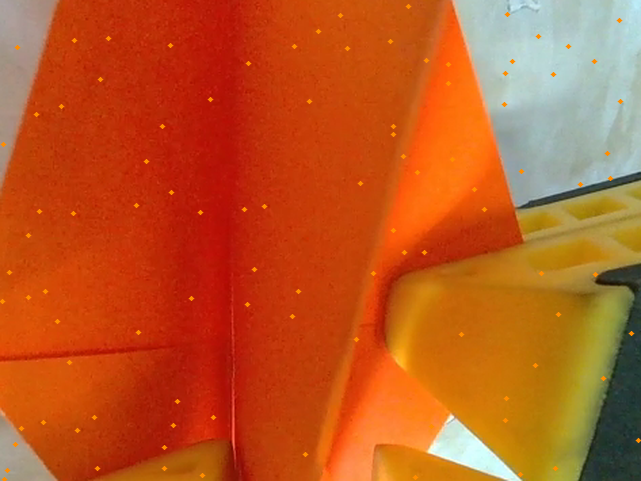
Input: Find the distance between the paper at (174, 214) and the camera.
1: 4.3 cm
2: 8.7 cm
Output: 2
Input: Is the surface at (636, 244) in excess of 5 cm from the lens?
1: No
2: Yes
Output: 2
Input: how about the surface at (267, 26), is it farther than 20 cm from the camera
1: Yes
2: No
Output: 2
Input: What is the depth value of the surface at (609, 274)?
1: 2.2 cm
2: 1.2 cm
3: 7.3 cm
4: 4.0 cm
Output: 3
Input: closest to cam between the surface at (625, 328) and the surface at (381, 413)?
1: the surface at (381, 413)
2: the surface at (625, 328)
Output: 2
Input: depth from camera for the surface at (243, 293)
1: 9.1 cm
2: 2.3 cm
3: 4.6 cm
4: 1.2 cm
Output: 1
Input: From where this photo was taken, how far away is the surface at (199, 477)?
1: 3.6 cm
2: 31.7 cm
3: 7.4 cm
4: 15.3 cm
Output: 3
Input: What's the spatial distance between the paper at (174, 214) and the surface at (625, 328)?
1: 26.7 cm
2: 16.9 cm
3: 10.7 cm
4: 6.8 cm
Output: 4
